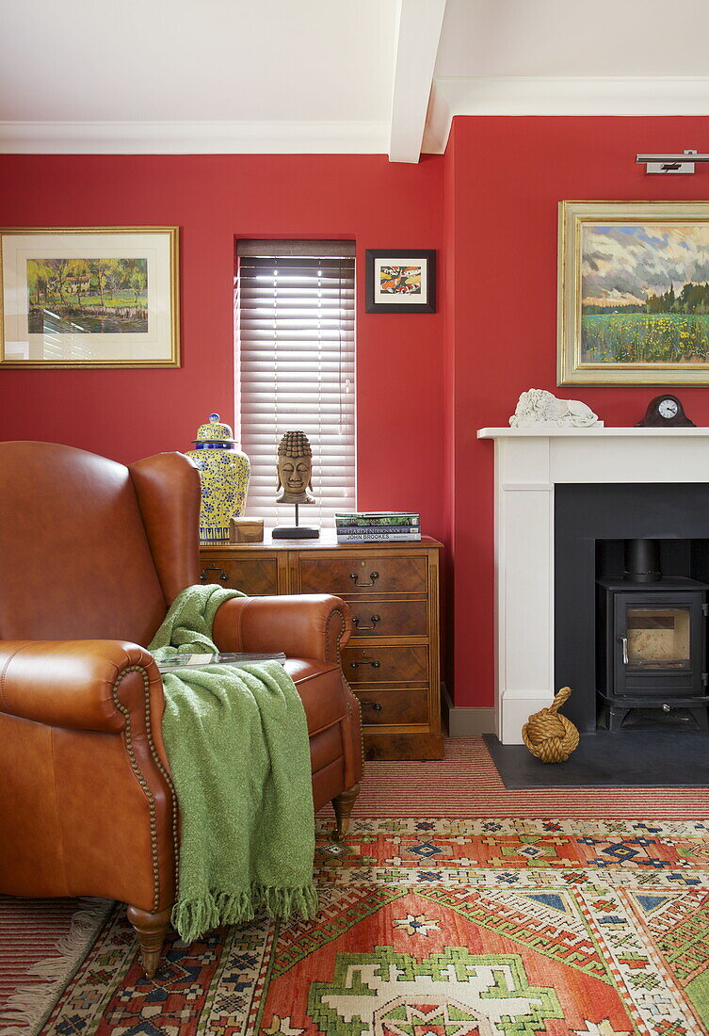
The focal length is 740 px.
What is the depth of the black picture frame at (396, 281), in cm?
337.5
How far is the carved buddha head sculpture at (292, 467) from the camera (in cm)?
304.7
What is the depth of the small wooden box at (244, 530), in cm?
292.2
